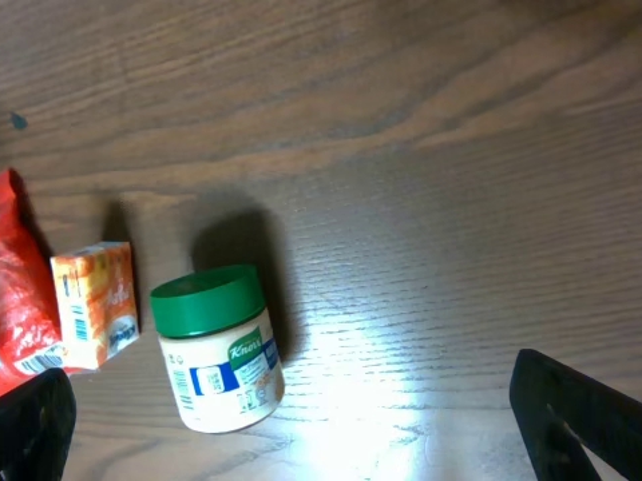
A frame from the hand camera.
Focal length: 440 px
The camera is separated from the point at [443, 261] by 0.259 metres.
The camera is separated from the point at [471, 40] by 0.233 metres.
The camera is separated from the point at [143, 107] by 0.274 metres.
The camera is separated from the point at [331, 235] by 0.268 metres.
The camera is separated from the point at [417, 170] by 0.251 metres.
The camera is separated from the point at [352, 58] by 0.245 metres.
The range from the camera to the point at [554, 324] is 0.254 metres.
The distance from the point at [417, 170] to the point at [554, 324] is 0.115 metres.
